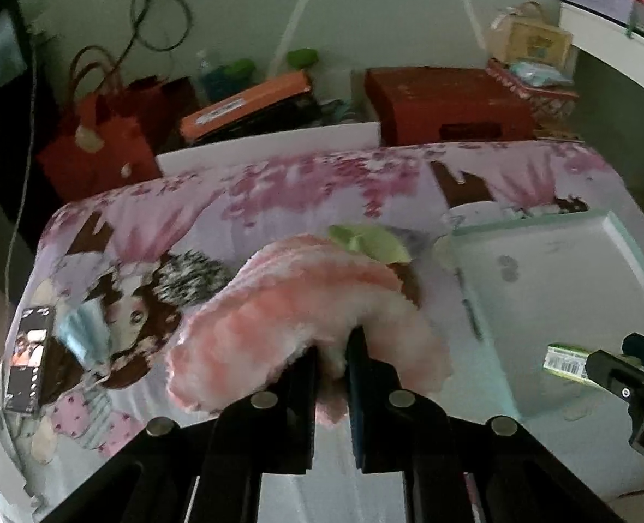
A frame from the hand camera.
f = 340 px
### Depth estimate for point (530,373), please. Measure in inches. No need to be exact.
11 inches.

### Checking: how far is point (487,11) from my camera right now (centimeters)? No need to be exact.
61 centimeters.

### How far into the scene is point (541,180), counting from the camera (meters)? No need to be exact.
0.46 meters.

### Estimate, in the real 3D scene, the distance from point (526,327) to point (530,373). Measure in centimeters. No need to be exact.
5 centimeters.

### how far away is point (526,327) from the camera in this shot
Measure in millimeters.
310 millimeters.

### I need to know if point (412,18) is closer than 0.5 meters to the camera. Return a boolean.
False

